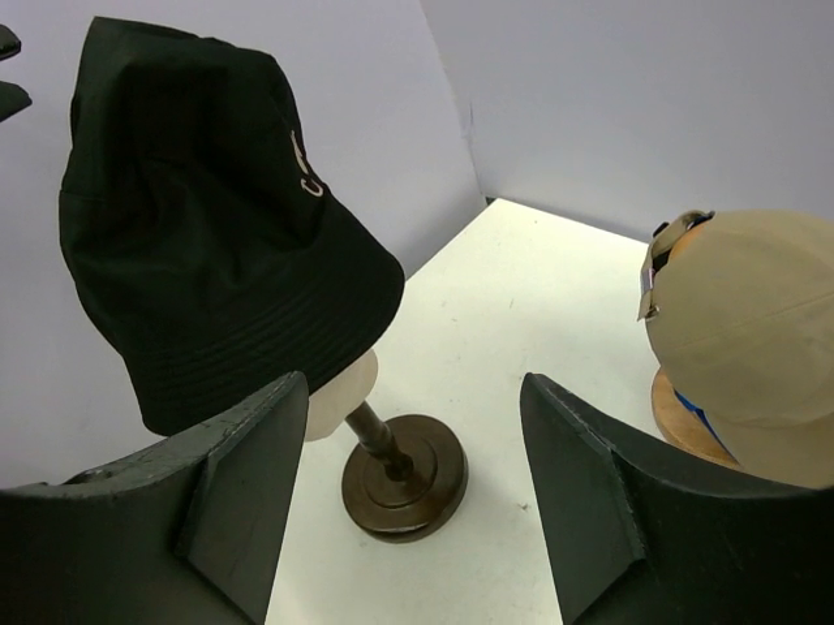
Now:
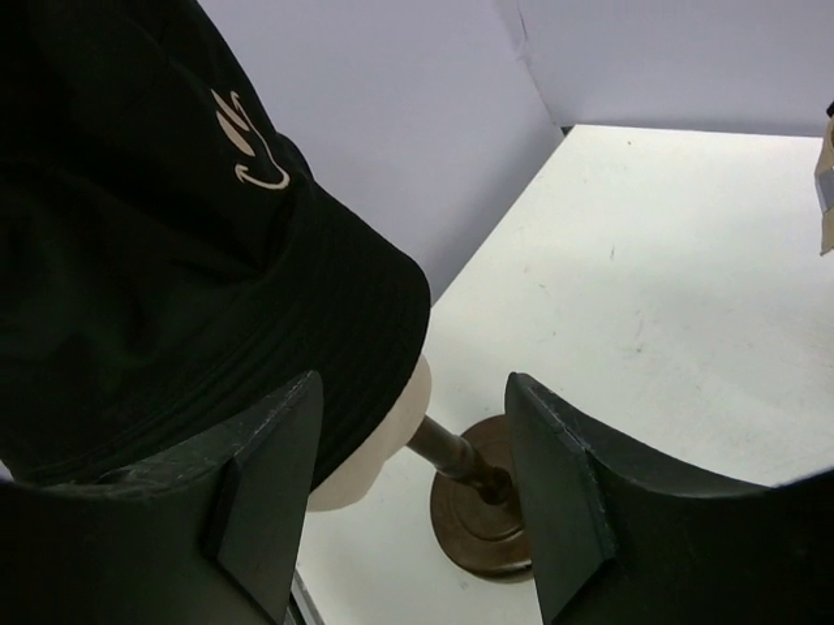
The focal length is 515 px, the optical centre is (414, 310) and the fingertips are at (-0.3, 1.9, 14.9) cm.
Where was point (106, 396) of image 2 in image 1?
[216, 305]
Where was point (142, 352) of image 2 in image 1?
[240, 282]
